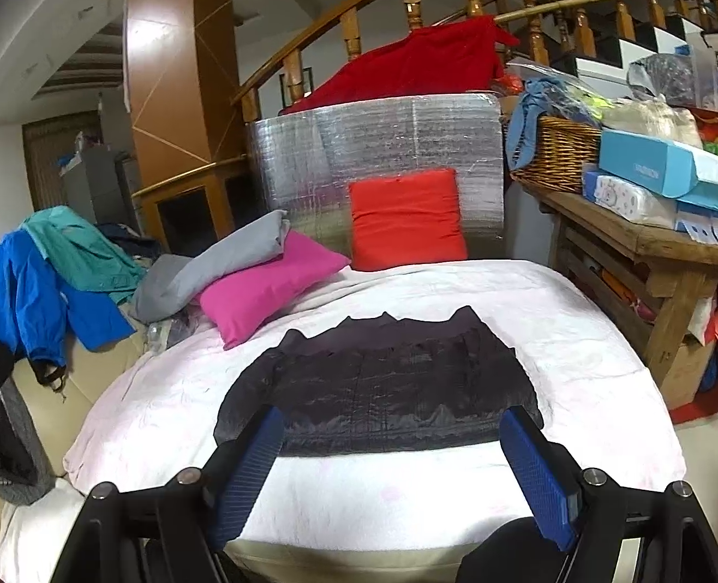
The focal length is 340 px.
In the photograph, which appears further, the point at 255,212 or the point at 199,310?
the point at 255,212

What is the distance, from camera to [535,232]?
1.263m

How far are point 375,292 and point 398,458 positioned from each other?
0.546 meters

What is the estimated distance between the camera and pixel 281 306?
0.855m

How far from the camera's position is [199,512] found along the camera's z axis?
64 millimetres

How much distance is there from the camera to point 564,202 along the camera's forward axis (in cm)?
76.6

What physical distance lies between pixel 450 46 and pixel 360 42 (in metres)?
0.358

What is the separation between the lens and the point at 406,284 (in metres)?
0.946

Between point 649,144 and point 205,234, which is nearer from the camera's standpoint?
point 649,144

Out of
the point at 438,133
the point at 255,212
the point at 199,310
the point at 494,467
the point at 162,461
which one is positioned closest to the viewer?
the point at 494,467

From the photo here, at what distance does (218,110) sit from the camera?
3.660 ft

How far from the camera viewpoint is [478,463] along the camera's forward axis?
41.4cm

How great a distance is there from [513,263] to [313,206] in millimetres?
815

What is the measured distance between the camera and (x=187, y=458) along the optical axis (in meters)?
0.488

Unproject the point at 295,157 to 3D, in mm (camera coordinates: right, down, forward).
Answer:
(-260, -538, 1255)

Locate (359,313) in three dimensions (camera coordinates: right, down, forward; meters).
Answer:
(0.001, 0.056, 0.833)

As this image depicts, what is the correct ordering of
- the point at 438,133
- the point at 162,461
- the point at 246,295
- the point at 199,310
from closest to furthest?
the point at 162,461
the point at 246,295
the point at 199,310
the point at 438,133

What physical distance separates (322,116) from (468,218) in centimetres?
70.0

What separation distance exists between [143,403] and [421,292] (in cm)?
77.1

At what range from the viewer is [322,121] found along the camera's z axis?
1.170m

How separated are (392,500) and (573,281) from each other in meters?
1.180

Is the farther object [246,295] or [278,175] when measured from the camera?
[278,175]

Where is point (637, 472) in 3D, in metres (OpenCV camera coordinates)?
(0.416, 0.267, 0.317)
